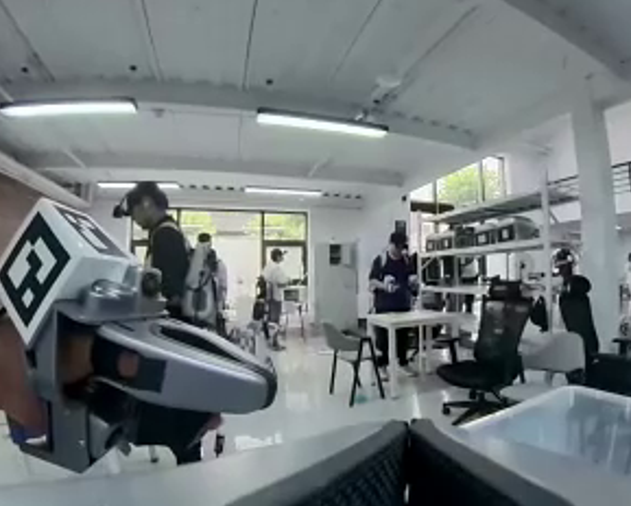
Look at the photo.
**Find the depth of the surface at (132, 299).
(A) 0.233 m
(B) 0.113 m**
A

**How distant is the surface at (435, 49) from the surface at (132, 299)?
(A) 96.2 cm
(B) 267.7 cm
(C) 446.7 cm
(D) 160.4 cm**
B

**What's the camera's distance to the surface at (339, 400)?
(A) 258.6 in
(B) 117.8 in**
B

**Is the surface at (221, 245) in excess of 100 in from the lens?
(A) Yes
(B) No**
A

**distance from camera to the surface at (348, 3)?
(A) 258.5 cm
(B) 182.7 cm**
B

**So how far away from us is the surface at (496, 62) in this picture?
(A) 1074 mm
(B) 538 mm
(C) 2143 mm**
C

